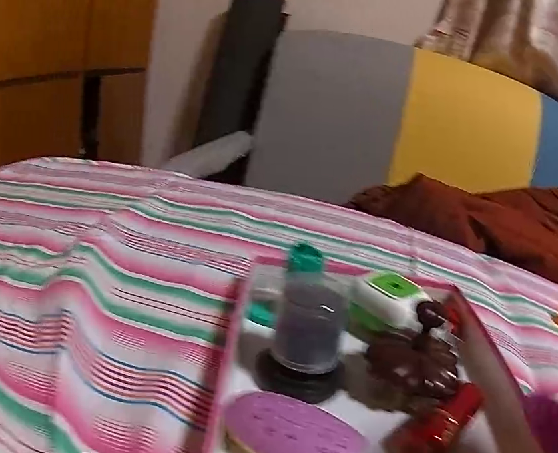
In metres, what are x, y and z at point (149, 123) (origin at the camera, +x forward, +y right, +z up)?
(1.469, -0.477, 0.410)

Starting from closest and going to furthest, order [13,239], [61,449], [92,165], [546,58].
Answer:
[61,449]
[13,239]
[92,165]
[546,58]

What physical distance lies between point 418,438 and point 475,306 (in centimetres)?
23.6

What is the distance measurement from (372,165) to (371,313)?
822 millimetres

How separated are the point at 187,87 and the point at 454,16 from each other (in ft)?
3.026

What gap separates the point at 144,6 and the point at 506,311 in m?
1.395

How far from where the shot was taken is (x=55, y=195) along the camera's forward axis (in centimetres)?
52.3

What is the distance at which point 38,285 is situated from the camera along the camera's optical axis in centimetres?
30.7

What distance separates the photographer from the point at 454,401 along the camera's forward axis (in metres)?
0.207

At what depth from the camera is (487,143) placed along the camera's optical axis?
0.988 m

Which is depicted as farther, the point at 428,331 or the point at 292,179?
the point at 292,179

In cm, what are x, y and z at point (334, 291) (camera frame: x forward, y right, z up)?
(23.6, 3.2, -3.8)

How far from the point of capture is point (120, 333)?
26.9cm

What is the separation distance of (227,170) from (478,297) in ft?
2.888

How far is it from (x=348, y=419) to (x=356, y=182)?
0.901 m

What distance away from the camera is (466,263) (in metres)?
0.485

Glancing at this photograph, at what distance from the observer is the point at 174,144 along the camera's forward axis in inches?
58.23

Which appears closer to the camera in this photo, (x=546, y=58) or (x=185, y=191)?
(x=185, y=191)

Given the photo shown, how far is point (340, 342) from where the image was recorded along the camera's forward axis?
233 millimetres

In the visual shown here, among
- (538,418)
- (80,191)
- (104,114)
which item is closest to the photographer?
(538,418)

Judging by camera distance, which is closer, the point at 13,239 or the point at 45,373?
the point at 45,373

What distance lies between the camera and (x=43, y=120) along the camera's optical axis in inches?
36.24

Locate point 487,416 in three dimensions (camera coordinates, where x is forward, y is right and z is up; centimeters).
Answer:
(22.9, 14.3, -12.0)
